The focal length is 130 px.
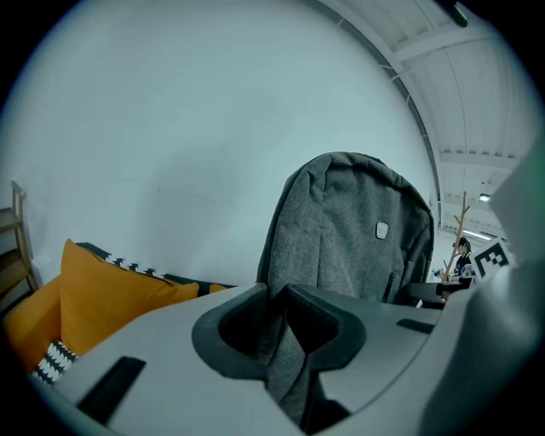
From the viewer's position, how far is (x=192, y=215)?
0.387 meters

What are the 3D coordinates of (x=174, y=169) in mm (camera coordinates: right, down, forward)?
(-317, -161, 340)

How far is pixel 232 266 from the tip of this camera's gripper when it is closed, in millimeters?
408

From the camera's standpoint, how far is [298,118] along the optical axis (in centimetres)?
43.9

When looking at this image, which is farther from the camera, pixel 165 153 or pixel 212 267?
pixel 212 267

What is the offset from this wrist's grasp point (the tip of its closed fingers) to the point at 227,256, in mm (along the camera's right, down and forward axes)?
(-177, 87, 341)

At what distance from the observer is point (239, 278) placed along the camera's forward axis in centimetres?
47.7

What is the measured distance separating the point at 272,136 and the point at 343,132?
389 millimetres

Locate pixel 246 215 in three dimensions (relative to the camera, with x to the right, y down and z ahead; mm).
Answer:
(-96, -14, 450)

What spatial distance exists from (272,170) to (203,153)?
240 millimetres

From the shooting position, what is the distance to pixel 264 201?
0.463m

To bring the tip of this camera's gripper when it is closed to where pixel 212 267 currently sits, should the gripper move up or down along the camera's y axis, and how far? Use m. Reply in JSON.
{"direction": "down", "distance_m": 0.129}

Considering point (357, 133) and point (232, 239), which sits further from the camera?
point (357, 133)

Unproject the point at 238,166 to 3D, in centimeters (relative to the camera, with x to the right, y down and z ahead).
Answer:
(-11.7, -17.7, 40.9)

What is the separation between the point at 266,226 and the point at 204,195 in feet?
0.803

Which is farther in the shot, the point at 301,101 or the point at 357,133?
the point at 357,133

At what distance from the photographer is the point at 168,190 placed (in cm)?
34.4

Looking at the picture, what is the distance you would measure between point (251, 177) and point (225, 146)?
0.140m

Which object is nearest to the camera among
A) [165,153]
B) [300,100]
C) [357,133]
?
[165,153]

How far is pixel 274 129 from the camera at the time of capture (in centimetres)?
41.9

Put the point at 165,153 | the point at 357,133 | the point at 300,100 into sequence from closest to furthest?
the point at 165,153 < the point at 300,100 < the point at 357,133

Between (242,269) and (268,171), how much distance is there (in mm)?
385

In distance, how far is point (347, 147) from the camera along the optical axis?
0.547 meters

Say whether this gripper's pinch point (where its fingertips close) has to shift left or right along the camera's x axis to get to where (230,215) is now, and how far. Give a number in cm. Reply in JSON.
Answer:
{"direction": "left", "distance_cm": 15.7}

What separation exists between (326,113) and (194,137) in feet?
1.857

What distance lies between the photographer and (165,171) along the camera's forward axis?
1.083ft

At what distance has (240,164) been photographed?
0.410 meters
